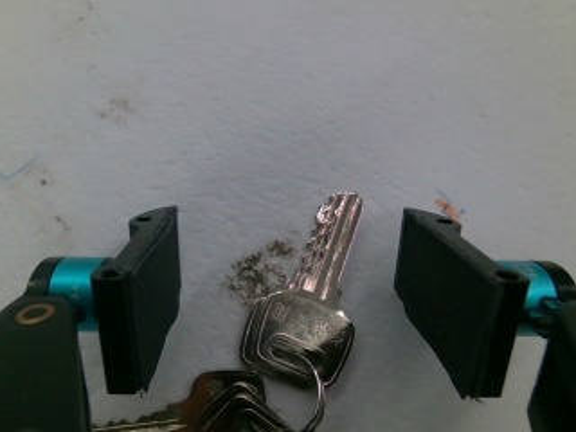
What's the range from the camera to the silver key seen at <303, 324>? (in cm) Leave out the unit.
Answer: 10.3
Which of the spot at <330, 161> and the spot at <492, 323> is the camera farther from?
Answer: spot at <330, 161>
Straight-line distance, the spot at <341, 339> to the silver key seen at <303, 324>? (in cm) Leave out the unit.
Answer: 1.0
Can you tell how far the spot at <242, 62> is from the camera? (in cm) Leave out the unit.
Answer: 13.0
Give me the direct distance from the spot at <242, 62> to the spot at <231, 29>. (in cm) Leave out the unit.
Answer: 1.4
